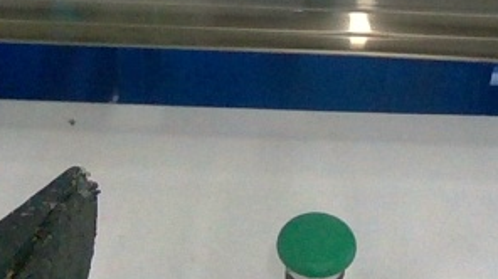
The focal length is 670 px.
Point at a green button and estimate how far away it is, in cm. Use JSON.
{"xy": [317, 244], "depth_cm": 32.3}
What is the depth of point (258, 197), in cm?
45.5
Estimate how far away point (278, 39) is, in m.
0.458
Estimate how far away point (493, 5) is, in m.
0.448
